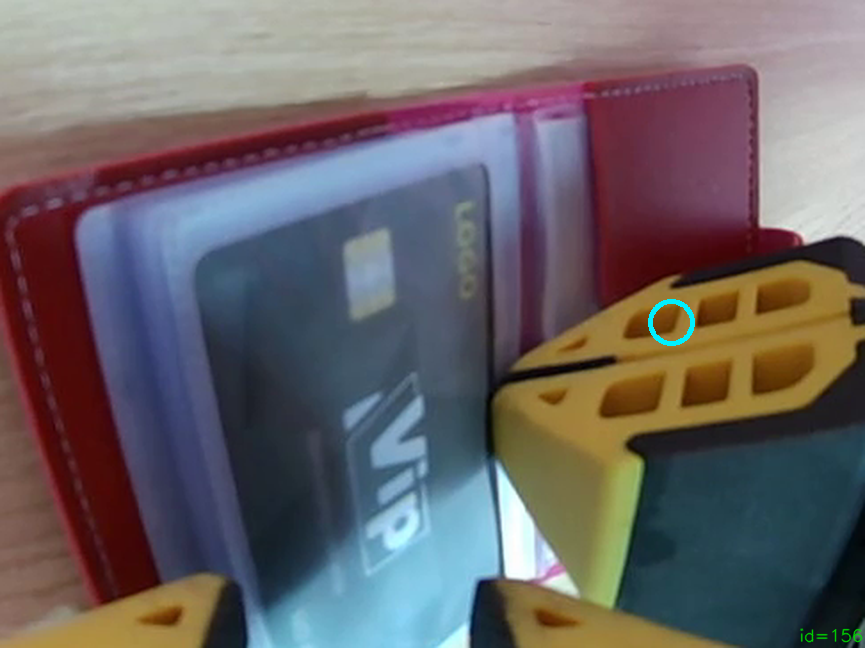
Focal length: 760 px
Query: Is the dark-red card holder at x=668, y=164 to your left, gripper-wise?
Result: no
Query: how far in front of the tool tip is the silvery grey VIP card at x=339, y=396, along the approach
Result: 23 mm
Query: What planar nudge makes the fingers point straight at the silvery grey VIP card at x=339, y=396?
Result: 3 mm left and 18 mm up
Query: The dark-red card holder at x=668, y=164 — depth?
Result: 142 mm
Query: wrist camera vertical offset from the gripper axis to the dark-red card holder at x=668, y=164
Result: 32 mm up
